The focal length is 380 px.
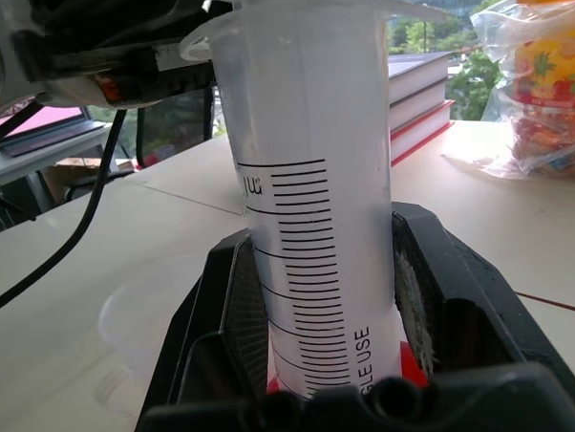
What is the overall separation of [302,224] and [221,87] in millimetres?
33

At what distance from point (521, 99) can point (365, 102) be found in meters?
0.387

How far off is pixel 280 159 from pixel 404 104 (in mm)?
498

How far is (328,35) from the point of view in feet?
0.225

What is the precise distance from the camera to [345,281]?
82mm

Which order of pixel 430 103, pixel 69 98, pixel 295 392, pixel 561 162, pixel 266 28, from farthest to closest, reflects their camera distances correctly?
1. pixel 430 103
2. pixel 561 162
3. pixel 69 98
4. pixel 295 392
5. pixel 266 28

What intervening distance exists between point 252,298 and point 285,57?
49 mm

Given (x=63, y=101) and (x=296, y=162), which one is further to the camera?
(x=63, y=101)

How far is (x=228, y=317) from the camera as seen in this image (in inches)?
2.52

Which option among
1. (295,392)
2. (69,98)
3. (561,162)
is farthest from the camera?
(561,162)

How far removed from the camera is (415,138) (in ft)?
1.798

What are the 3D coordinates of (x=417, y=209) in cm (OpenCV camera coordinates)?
(2.9, -0.1, 8.5)

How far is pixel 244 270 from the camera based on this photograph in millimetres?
82

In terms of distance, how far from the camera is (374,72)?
7.5 cm

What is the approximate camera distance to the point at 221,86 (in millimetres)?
78

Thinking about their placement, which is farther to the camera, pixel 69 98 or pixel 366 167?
pixel 69 98

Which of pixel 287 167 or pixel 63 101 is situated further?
pixel 63 101

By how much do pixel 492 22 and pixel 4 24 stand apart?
1.350 ft

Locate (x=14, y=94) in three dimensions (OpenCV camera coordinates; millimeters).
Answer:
(-120, -54, 165)

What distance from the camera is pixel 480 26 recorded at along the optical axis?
0.399 metres

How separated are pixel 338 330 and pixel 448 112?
595 mm

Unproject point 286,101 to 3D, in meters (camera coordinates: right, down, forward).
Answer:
(0.000, -0.022, 0.072)

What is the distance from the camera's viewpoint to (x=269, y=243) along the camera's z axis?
82 mm
